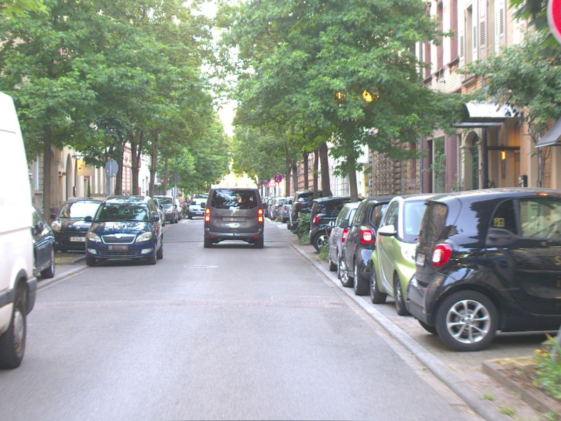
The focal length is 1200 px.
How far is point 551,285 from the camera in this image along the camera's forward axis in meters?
11.4

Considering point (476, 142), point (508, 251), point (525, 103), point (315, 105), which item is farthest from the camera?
point (476, 142)

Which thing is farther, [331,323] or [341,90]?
[341,90]

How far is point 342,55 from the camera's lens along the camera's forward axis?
2729 cm

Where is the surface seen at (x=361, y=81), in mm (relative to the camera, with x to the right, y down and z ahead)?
(1819, -2859, 26928)

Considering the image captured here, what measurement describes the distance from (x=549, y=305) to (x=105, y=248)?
17111 mm

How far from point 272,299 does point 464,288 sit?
7.16 metres

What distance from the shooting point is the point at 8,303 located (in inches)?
381

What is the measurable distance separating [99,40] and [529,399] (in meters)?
21.1

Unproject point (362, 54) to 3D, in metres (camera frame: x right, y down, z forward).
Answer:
(1.88, -3.55, 27.51)

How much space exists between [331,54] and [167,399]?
18861mm

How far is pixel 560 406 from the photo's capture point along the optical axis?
840 centimetres

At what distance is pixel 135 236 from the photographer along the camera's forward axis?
27.4 meters

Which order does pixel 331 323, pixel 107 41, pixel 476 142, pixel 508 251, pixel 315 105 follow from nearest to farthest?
pixel 508 251 < pixel 331 323 < pixel 315 105 < pixel 107 41 < pixel 476 142

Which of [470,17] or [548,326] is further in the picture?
[470,17]

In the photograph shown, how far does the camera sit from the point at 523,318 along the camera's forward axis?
11486mm

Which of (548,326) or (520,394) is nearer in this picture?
(520,394)

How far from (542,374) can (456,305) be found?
190 centimetres

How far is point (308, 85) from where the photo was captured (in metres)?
27.5

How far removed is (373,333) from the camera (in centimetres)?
1387

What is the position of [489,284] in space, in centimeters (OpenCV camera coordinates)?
(200, 70, 1154)

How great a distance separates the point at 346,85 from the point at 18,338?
17.1 metres

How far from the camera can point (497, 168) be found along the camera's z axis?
96.1 feet
